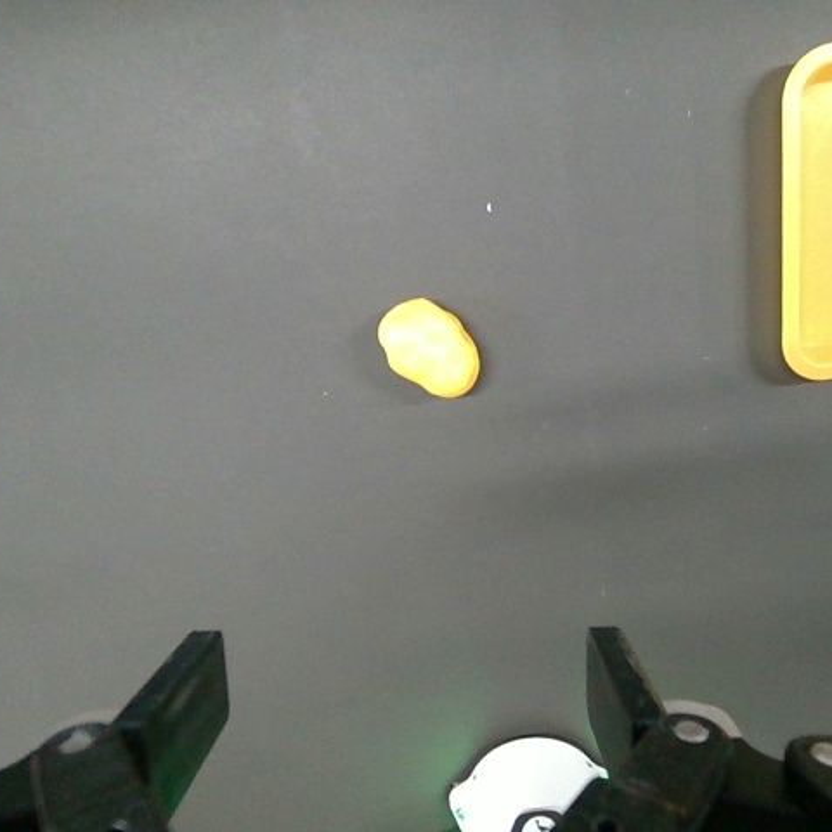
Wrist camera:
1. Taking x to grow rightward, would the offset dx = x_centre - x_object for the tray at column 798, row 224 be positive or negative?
negative
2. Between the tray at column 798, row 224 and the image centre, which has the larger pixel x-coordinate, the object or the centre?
the object
